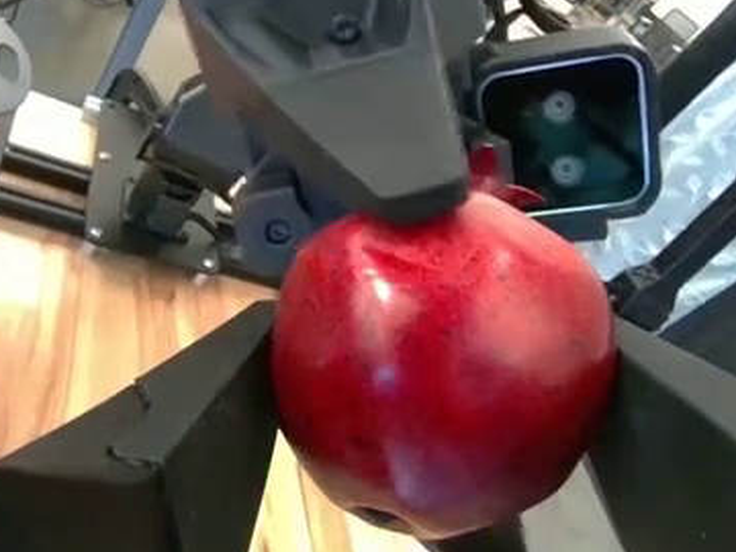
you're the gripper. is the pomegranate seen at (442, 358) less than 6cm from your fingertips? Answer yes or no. yes
